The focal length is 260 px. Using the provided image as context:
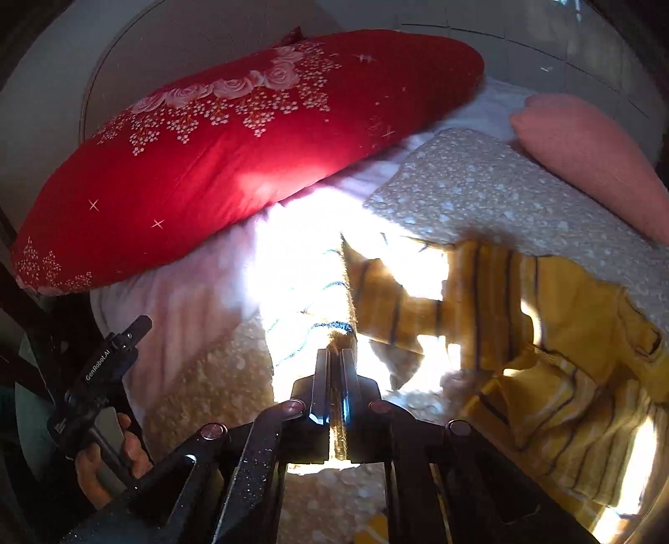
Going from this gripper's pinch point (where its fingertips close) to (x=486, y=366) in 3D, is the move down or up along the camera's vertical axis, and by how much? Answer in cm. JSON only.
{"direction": "down", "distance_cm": 3.2}

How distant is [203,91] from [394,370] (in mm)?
354

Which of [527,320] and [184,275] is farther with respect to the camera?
[184,275]

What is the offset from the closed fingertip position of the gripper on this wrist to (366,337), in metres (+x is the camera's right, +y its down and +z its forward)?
(0.032, 0.007, 0.098)

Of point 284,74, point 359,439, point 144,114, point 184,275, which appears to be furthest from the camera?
point 184,275

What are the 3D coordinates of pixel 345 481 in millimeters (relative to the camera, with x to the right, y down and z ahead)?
(12, 152, 162)

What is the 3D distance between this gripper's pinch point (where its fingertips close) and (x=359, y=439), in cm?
6.0

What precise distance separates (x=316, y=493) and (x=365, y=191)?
0.352 metres

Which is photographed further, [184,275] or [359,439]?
[184,275]

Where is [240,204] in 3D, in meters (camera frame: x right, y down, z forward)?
(-0.116, -0.109, 0.311)

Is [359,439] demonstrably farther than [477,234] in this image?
No

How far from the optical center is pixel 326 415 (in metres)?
0.077

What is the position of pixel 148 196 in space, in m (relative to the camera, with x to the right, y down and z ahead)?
(-0.214, -0.109, 0.236)

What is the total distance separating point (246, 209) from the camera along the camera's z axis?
0.326m

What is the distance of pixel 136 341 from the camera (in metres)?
0.188

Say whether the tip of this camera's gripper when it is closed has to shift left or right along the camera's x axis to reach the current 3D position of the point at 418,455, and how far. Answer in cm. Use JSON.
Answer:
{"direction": "right", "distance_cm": 2.3}

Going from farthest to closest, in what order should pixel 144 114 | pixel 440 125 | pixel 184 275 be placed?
pixel 440 125, pixel 184 275, pixel 144 114

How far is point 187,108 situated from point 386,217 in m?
0.272

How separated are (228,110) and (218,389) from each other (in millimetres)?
295

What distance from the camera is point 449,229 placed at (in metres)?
0.276

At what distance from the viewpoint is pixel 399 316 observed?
0.232 meters

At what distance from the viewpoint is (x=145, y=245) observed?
0.290 m

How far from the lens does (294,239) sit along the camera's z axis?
12.23 inches

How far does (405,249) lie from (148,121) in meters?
0.328

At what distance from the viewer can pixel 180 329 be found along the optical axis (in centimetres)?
27.6

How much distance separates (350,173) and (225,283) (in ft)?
0.797

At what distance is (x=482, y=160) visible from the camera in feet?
1.073
